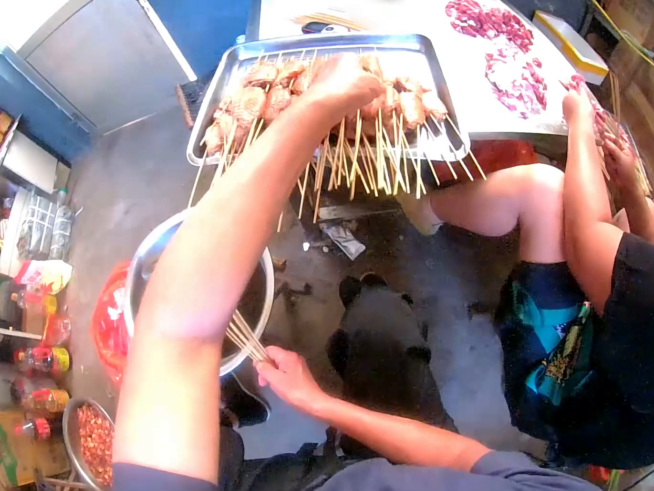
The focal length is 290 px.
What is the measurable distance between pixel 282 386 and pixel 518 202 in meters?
0.45

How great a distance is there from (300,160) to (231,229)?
0.282 feet

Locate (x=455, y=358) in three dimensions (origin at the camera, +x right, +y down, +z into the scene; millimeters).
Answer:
(396, 334, 778)

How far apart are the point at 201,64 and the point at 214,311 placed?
1.40 metres

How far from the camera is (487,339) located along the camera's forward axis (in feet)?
2.39

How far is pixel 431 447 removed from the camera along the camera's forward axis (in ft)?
0.99

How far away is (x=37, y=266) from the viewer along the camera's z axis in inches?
31.30

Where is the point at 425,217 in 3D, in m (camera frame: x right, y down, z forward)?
(0.258, -0.074, 0.735)

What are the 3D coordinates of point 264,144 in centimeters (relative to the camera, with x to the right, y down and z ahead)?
(-4.7, -7.8, 21.1)

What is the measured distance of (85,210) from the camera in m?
1.08

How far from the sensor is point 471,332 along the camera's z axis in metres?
0.76

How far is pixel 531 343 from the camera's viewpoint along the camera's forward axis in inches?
15.33

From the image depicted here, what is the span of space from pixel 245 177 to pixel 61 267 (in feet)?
4.45

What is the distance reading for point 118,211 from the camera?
1024 millimetres

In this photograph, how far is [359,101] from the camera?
260 mm

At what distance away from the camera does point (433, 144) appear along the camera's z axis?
0.38 meters

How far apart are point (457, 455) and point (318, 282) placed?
0.65 meters
